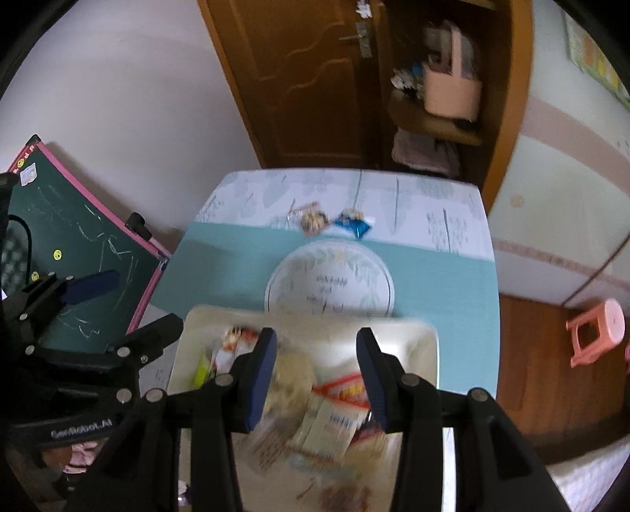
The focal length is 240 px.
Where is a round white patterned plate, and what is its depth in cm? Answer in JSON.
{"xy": [327, 276], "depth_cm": 39.1}
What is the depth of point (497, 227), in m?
0.645
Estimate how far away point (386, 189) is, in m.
0.475
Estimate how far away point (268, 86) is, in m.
1.036
